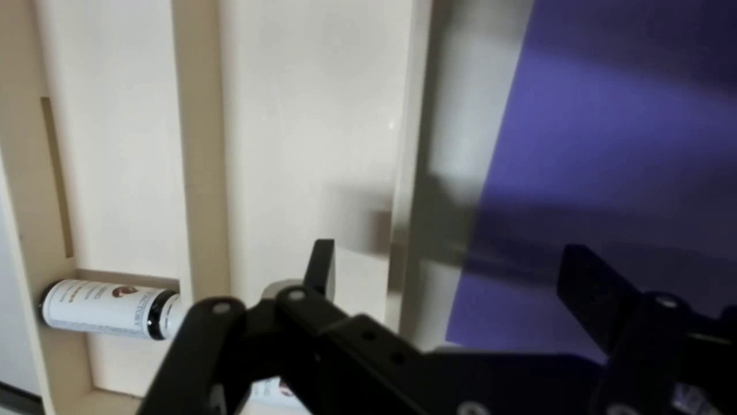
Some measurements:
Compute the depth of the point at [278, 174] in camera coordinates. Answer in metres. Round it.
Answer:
0.19
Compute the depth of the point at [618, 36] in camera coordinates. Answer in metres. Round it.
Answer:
0.15
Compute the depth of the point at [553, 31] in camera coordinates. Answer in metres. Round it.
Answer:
0.15
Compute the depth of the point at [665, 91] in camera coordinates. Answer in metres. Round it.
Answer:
0.15
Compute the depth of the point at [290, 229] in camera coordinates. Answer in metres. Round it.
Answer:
0.19
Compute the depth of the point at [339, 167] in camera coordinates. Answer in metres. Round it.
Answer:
0.18
